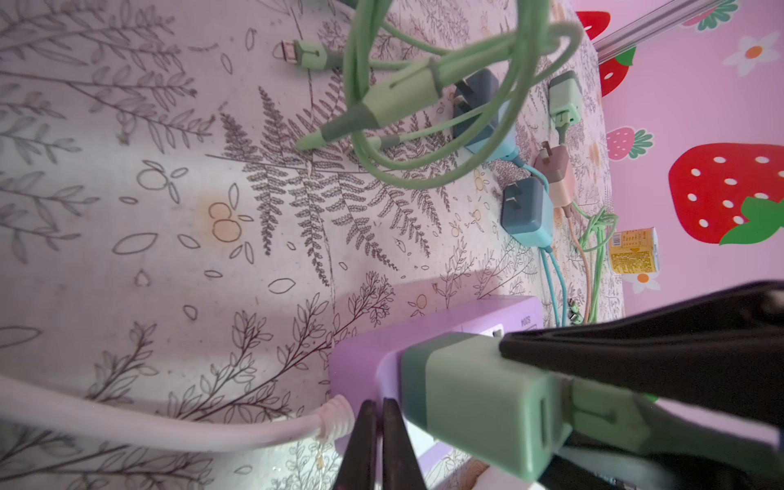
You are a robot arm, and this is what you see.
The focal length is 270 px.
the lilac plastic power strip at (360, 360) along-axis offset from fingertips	16 millimeters
